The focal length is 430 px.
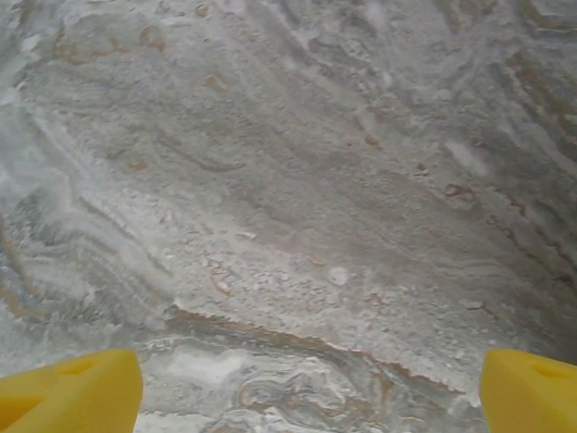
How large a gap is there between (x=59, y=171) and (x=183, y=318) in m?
0.096

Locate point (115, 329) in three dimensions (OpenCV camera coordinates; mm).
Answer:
(-82, 53, 205)

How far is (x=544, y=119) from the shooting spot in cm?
28.4

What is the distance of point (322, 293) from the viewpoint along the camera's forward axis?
22.9 centimetres

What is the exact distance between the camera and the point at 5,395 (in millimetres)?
73

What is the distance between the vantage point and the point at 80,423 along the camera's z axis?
0.239ft

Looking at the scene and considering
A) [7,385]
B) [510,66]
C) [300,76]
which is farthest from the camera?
[510,66]

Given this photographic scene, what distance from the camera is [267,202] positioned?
0.233 meters

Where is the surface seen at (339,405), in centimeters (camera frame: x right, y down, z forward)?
(2.6, 9.7, 21.8)

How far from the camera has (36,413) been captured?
0.066 metres

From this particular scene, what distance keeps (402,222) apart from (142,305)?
0.484ft

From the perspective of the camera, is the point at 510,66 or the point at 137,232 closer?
the point at 137,232

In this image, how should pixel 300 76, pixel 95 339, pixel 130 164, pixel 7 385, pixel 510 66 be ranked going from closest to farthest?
pixel 7 385 → pixel 95 339 → pixel 130 164 → pixel 300 76 → pixel 510 66

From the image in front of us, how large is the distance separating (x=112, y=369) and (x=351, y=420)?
167mm

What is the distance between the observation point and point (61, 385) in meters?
0.074

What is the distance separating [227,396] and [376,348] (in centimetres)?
8.1

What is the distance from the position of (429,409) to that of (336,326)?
0.068 meters

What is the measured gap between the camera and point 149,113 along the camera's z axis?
0.231m

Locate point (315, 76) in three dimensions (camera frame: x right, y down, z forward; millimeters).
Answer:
(16, -84, 256)

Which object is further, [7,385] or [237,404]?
[237,404]

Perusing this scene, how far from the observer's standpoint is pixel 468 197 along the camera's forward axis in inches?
10.20

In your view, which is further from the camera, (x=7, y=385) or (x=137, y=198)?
(x=137, y=198)

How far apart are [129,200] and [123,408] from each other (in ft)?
0.483
